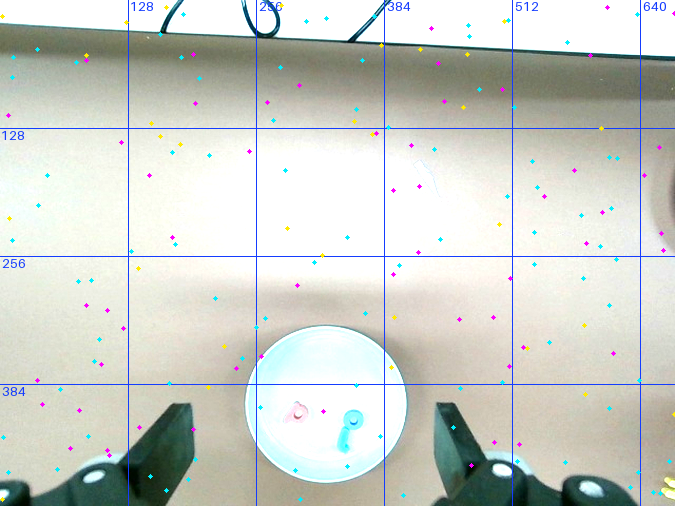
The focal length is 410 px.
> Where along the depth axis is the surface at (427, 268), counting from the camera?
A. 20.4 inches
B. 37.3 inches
A
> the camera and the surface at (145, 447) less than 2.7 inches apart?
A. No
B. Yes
A
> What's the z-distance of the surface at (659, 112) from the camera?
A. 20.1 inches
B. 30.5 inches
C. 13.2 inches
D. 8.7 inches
A
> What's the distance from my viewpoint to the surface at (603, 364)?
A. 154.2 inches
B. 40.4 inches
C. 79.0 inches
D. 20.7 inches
D
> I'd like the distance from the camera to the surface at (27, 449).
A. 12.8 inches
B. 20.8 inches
B
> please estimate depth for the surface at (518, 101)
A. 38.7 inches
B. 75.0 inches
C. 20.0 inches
C
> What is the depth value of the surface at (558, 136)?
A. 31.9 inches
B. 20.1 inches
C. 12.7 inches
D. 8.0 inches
B
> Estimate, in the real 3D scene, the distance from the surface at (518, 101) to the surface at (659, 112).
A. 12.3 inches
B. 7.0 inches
B
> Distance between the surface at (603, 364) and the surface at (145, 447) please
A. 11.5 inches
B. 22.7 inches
B
